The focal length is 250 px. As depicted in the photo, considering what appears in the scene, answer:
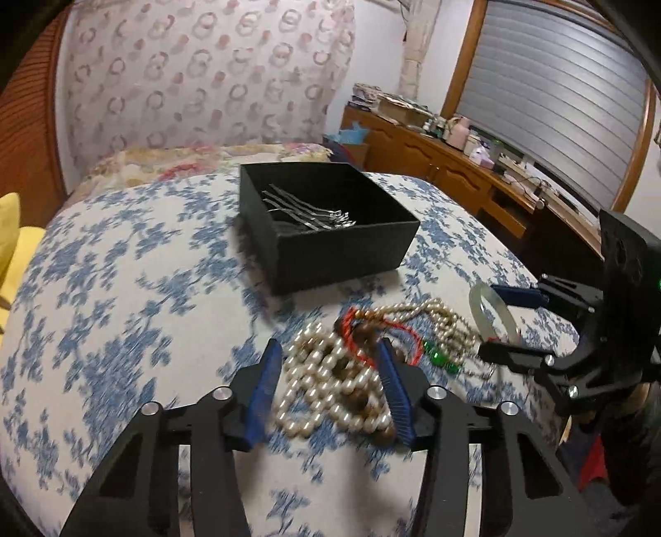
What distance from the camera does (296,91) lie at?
5.314ft

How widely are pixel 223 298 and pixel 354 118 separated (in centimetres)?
222.6

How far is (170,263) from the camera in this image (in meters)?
0.19

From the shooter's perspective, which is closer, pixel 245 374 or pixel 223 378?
pixel 245 374

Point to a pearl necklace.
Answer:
[326, 384]

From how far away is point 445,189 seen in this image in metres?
1.34

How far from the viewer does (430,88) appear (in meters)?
1.55

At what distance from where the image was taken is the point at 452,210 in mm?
410

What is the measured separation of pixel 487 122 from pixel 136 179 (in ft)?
7.12

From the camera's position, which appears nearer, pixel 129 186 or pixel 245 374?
pixel 245 374

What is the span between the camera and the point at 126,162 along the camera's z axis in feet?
2.66

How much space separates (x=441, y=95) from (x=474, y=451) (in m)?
2.27

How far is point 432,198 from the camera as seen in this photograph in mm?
427

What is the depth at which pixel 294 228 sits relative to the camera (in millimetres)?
252

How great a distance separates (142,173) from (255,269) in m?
1.10

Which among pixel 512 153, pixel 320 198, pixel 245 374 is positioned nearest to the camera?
pixel 245 374

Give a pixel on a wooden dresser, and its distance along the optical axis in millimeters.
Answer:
[455, 165], 1249 millimeters

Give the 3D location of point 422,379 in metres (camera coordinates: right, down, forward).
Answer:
(0.035, 0.037, 0.086)

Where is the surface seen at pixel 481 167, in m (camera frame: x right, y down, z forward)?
(0.887, -0.666, 1.184)
